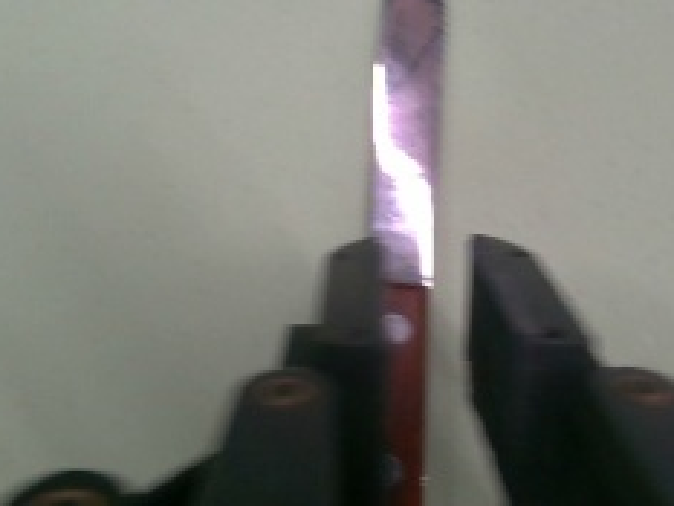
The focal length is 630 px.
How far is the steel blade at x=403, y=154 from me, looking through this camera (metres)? 0.145 m
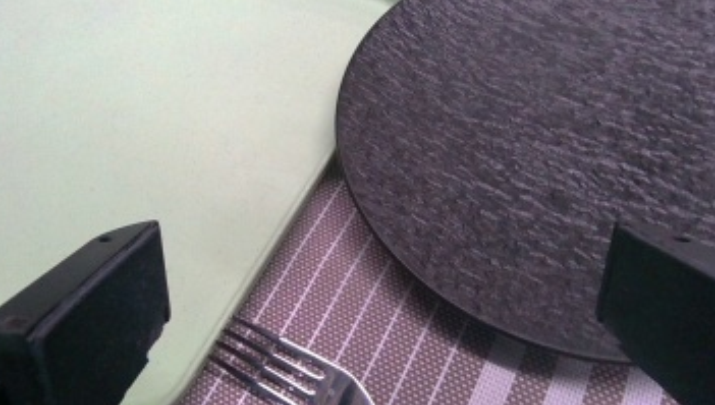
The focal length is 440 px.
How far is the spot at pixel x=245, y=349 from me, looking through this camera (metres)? 0.179 m
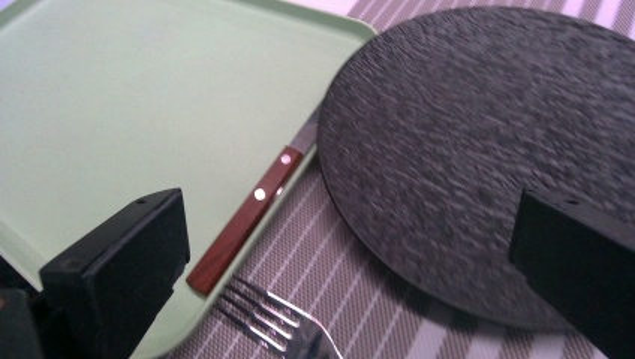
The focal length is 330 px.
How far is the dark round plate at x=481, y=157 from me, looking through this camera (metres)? 0.188 m
